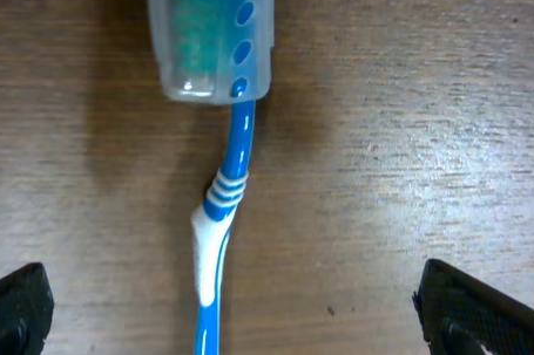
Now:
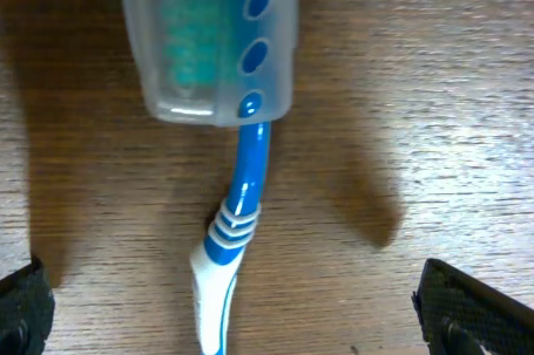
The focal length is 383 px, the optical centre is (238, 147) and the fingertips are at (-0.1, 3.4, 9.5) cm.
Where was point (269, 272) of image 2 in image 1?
[256, 236]
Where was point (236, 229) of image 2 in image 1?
[229, 189]
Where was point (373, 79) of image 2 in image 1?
[335, 73]
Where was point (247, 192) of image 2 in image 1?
[237, 159]
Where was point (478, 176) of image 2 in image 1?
[425, 154]
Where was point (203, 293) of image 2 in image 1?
[201, 247]
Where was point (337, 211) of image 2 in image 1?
[312, 182]
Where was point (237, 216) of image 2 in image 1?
[230, 178]
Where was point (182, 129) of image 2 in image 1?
[188, 111]
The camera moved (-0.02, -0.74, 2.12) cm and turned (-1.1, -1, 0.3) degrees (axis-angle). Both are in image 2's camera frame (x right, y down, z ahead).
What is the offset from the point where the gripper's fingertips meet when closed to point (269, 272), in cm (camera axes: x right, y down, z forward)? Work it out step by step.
Match in image 1: (256, 236)
Lens distortion: small
Corrected for the turn = (256, 236) rotated by (1.1, 1, -0.3) degrees = (263, 228)
Parallax in y = 228 − 272 = -44 px
Pixels from centre = 228 − 147 = 81 px
Depth = (focal length × move down − pixels from centre × move ahead) ÷ parallax = (383 × (-0.74) − 81 × 2.12) ÷ (-44) = (-283.42 − 171.72) ÷ (-44) = -455.14 ÷ (-44) = 10.3 cm
Right of the camera = (x − centre x) × depth ÷ focal length = (269 − 238) × 10.3 ÷ 383 = 0.8 cm
Down from the camera = (y − centre y) × depth ÷ focal length = (272 − 147) × 10.3 ÷ 383 = 3.4 cm
Offset = (right, down, depth) − fingertips = (0.8, 3.4, 10.3) − (-0.1, 3.4, 9.5) = (0.9, 0.0, 0.8) cm
Between the fingers? maybe
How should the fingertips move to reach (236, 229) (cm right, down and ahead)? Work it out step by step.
Match in image 1: (229, 189)
Lens distortion: small
Corrected for the turn = (229, 189) rotated by (1.1, 1, -0.3) degrees = (236, 182)
Parallax in y = 182 − 229 = -47 px
Pixels from centre = 182 − 147 = 35 px
Depth = (focal length × move down − pixels from centre × move ahead) ÷ parallax = (383 × (-0.74) − 35 × 2.12) ÷ (-47) = (-283.42 − 74.2) ÷ (-47) = -357.62 ÷ (-47) = 7.6 cm
Right of the camera = (x − centre x) × depth ÷ focal length = (236 − 238) × 7.6 ÷ 383 = 0.0 cm
Down from the camera = (y − centre y) × depth ÷ focal length = (229 − 147) × 7.6 ÷ 383 = 1.6 cm
Offset = (right, down, depth) − fingertips = (0.0, 1.6, 7.6) − (-0.1, 3.4, 9.5) = (0.1, -1.8, -1.9) cm
Between the fingers? no
